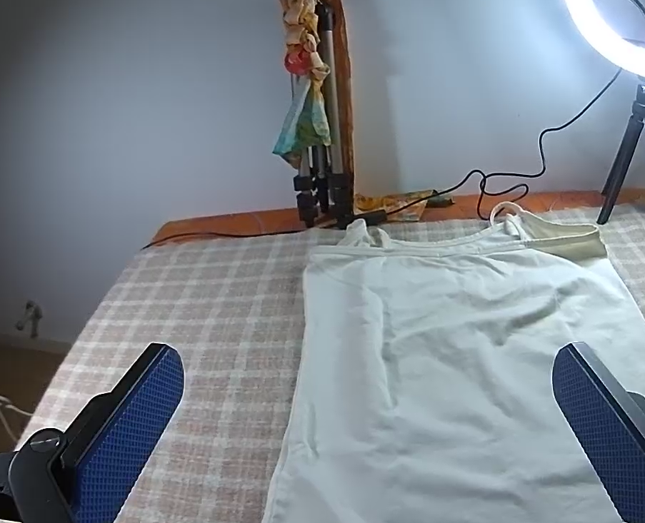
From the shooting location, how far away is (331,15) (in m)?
0.48

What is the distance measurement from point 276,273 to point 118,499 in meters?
0.46

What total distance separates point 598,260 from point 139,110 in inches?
26.26

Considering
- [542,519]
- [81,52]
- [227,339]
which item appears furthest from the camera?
[81,52]

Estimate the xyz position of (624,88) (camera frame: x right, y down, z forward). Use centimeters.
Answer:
(44.1, -24.7, 49.5)

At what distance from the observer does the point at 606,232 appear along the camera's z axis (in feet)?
1.61

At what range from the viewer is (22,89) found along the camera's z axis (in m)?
0.59

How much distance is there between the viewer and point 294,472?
0.989ft

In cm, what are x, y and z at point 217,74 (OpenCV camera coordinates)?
(-15.2, -25.7, 56.3)

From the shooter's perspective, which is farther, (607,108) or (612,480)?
(607,108)

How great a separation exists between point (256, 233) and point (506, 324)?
14.69 inches

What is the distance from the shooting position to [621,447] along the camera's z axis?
67 mm

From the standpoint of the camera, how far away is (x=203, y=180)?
25.71 inches

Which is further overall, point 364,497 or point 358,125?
point 358,125

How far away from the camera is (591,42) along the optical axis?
426 millimetres

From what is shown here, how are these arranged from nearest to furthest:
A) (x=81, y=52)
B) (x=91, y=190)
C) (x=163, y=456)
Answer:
(x=163, y=456) < (x=81, y=52) < (x=91, y=190)

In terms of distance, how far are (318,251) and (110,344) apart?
0.919 feet

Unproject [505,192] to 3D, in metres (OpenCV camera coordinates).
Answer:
(0.276, -0.102, 0.618)

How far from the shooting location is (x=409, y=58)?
0.53 meters

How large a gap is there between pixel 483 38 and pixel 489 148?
6.34 inches

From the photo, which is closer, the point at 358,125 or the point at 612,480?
the point at 612,480

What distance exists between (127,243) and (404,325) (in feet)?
1.79

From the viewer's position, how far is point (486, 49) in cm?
50.9
